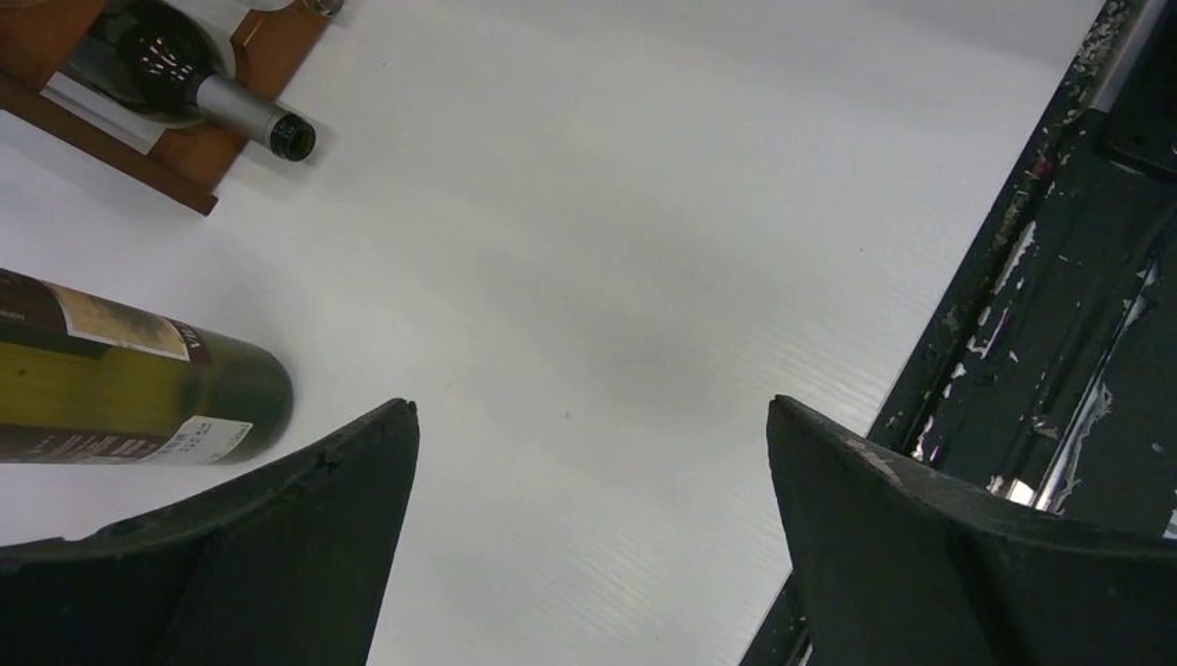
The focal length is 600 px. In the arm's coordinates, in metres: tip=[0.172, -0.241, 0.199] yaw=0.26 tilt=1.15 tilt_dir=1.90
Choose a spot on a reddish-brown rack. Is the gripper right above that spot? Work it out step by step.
Reddish-brown rack: pixel (189, 158)
Where the gripper would land: (650, 455)
Offset right in the image ≈ -0.288 m
Offset up in the image ≈ 0.189 m
Image right, in the arm's axes = (cos(yaw), sin(yaw)) = (cos(0.26), sin(0.26)) = (0.966, 0.257)
Image up, in the arm's axes = (-sin(yaw), cos(yaw)) = (-0.257, 0.966)
Move = offset right * image right + offset up * image up = -0.288 * (0.966, 0.257) + 0.189 * (-0.257, 0.966) = (-0.327, 0.109) m
Target = tip + move = (0.172, -0.241) + (-0.327, 0.109) = (-0.155, -0.132) m
Length of the move = sqrt((-0.327)^2 + 0.109^2) = 0.345 m
Lined up (within 0.02 m)? 0.345 >= 0.02, so no
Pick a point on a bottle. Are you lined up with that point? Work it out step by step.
Bottle: pixel (132, 387)
Where the gripper would land: (650, 455)
Offset right in the image ≈ -0.211 m
Offset up in the image ≈ 0.025 m
Image right, in the arm's axes = (cos(yaw), sin(yaw)) = (cos(0.26), sin(0.26)) = (0.966, 0.257)
Image up, in the arm's axes = (-sin(yaw), cos(yaw)) = (-0.257, 0.966)
Move = offset right * image right + offset up * image up = -0.211 * (0.966, 0.257) + 0.025 * (-0.257, 0.966) = (-0.210, -0.030) m
Target = tip + move = (0.172, -0.241) + (-0.210, -0.030) = (-0.038, -0.271) m
Length of the move = sqrt((-0.210)^2 + (-0.030)^2) = 0.212 m
Lined up (within 0.02 m)? 0.212 >= 0.02, so no
